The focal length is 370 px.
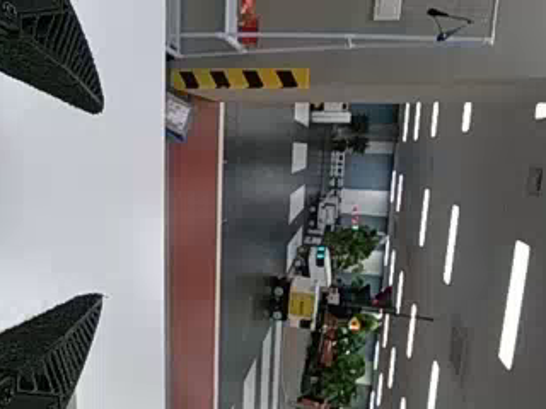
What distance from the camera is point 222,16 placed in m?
1.964

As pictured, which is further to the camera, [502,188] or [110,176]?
[502,188]

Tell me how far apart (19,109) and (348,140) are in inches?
583.20

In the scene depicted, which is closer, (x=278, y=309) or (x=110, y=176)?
(x=110, y=176)

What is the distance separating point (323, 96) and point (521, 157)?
8.864 ft

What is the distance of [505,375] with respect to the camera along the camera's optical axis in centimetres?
384.9

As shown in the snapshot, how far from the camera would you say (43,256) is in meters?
0.318

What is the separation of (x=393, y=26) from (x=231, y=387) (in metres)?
3.618

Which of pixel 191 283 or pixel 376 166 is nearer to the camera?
pixel 191 283

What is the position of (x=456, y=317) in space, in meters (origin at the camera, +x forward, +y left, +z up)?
(5.629, -2.706, -1.681)

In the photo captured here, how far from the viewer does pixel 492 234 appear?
451.6 cm

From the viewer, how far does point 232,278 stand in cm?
367.5

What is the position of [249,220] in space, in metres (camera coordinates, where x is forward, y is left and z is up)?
(4.158, 0.265, -0.181)

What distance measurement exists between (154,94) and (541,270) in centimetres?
385.5

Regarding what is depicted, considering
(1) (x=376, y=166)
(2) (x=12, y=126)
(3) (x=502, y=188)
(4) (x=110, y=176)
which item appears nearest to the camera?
(2) (x=12, y=126)

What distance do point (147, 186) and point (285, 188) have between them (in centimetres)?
578.8

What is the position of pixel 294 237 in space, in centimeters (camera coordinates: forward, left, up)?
(771.0, -42.8, -68.7)

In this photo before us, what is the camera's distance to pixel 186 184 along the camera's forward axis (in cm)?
245.9

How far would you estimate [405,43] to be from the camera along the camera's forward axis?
5.844 feet

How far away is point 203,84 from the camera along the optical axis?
208.6cm

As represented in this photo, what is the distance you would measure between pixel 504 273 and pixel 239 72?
370.2 cm

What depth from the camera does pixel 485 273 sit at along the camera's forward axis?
466.5 centimetres

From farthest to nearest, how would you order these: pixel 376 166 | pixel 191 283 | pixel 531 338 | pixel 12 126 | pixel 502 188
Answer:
pixel 376 166
pixel 502 188
pixel 531 338
pixel 191 283
pixel 12 126
